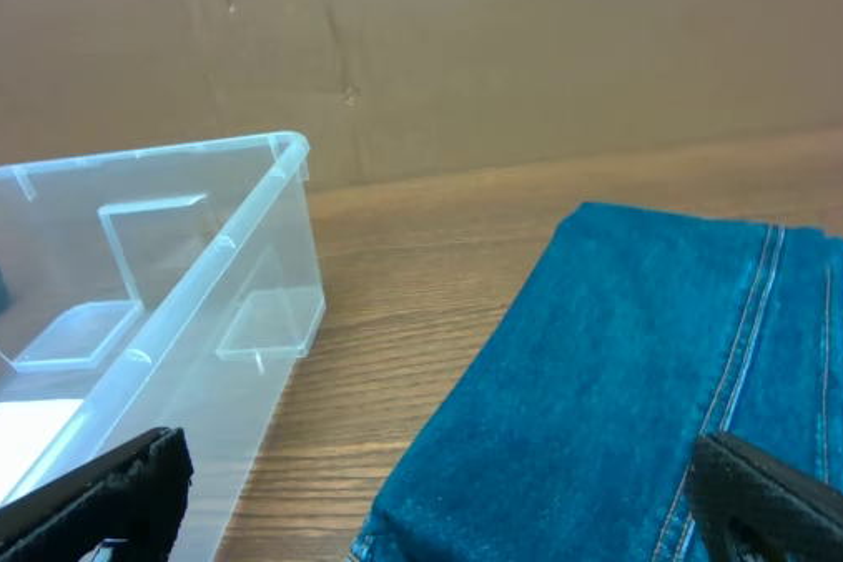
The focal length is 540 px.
the blue cloth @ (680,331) offset from the jaw tips along pointing direction = 0.17 metres.
required lateral move for the blue cloth = Right.
